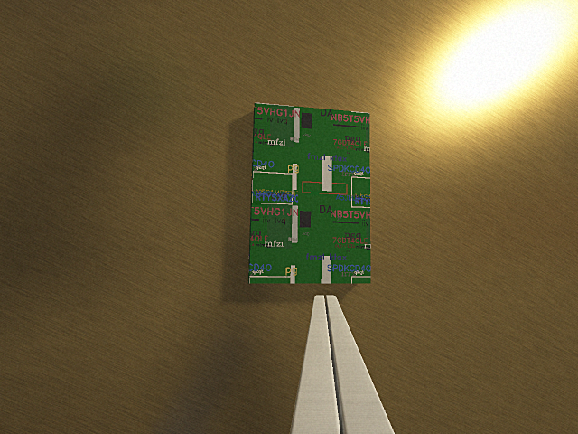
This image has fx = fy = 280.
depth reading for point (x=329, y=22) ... 13.1 inches
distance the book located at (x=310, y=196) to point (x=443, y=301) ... 7.7 inches
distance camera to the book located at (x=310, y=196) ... 11.4 inches
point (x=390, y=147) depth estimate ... 13.0 inches
